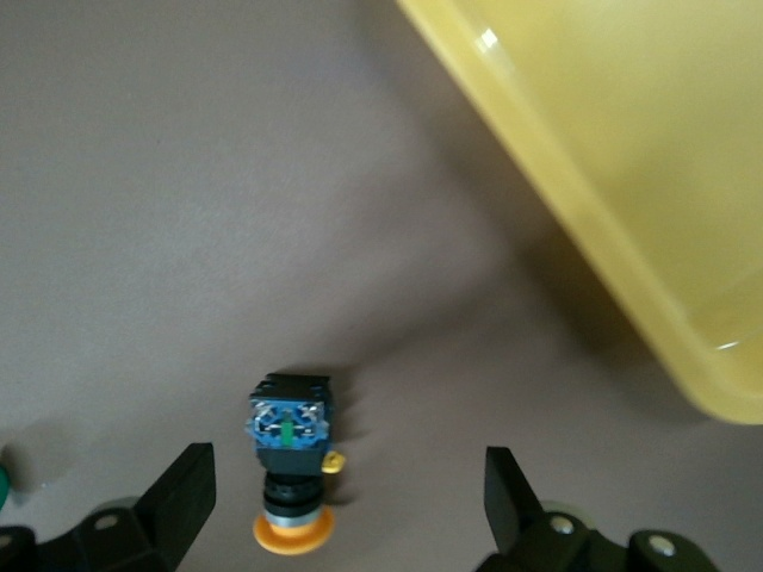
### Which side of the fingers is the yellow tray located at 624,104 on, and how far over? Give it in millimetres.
Should be 114 millimetres to the right.

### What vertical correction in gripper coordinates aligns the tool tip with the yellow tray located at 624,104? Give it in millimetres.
Go 134 millimetres up.

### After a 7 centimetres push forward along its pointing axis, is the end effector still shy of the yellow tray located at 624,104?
no

